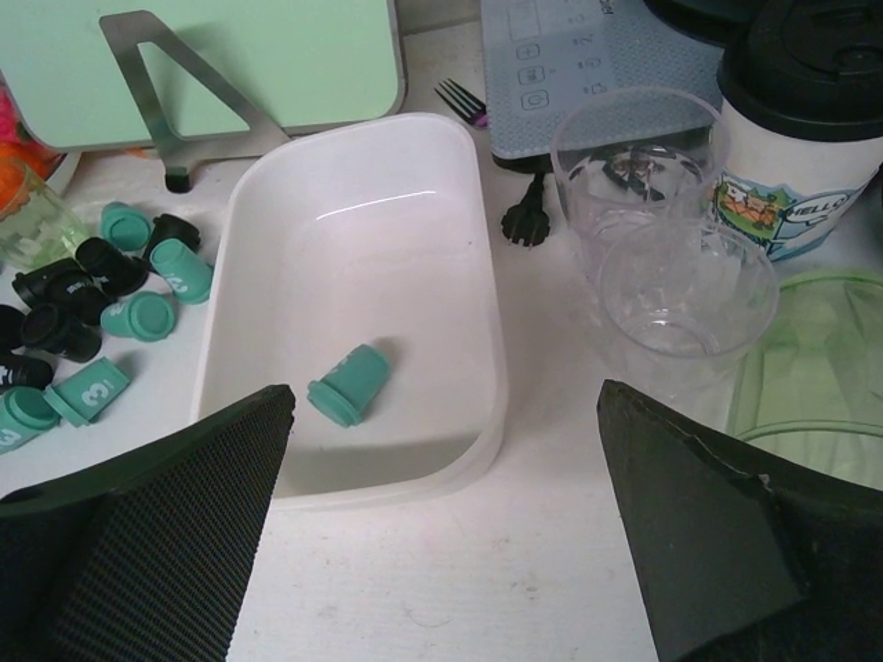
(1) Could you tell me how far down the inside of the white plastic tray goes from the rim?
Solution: 6.2 centimeters
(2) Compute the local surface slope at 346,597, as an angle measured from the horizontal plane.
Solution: 0 degrees
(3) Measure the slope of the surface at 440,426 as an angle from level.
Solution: 1 degree
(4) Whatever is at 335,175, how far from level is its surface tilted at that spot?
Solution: 82 degrees
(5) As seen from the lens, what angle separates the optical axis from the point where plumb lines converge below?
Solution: 32 degrees
